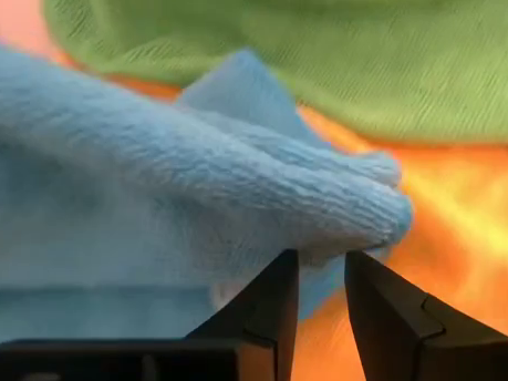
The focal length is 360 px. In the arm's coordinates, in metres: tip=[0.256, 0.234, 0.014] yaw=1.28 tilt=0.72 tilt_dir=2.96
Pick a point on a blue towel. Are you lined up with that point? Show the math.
Blue towel: at (379, 223)
Going straight down, the gripper lands at: (326, 264)
Error right in the image ≈ 0.015 m
Error up in the image ≈ 0.008 m
Image right, in the arm's axes = (cos(yaw), sin(yaw)) = (cos(1.28), sin(1.28)) = (0.287, 0.958)
Image up, in the arm's axes = (-sin(yaw), cos(yaw)) = (-0.958, 0.287)
Move = error right × image right + error up × image up = 0.015 × (0.287, 0.958) + 0.008 × (-0.958, 0.287) = (-0.003, 0.017) m
Target = tip + move = (0.256, 0.234) + (-0.003, 0.017) = (0.253, 0.251) m
Length of the move = √((-0.003)² + 0.017²) = 0.017 m
Lined up (within 0.02 m)? 0.017 < 0.02, so yes
